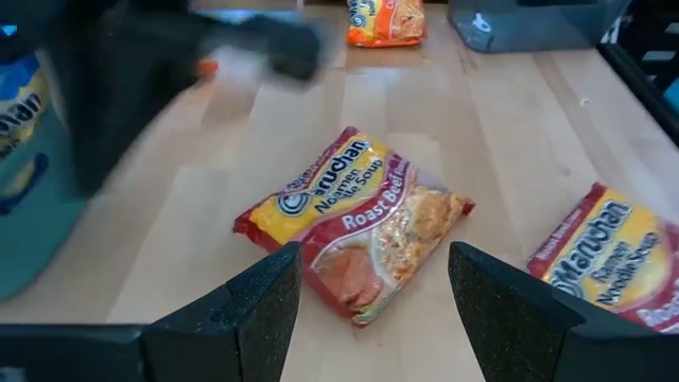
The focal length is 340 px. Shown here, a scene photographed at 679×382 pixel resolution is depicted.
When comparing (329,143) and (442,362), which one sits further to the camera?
(329,143)

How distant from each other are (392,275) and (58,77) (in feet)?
0.647

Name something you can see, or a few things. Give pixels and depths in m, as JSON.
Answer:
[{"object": "Roast Beef packet", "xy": [355, 222], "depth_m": 0.227}, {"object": "teal tray", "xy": [25, 212], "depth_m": 0.212}]

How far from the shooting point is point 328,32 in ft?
1.538

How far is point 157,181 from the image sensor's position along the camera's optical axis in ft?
0.973

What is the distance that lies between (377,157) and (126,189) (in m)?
0.214

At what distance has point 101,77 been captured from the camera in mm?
146

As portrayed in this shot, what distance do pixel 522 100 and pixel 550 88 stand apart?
0.047m

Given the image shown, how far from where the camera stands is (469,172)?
0.309 metres

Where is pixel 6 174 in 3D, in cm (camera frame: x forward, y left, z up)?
(19.9, 19.6, 1.2)

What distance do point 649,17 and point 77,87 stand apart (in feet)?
2.433

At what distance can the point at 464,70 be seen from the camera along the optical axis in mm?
415

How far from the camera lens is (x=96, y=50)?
14.2 centimetres

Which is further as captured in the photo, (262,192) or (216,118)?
(216,118)

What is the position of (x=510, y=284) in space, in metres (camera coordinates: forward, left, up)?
(0.075, -0.037, -0.020)

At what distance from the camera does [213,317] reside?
0.060 meters

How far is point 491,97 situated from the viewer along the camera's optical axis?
38.3 cm

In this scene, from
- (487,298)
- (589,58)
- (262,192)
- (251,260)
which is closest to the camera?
(487,298)
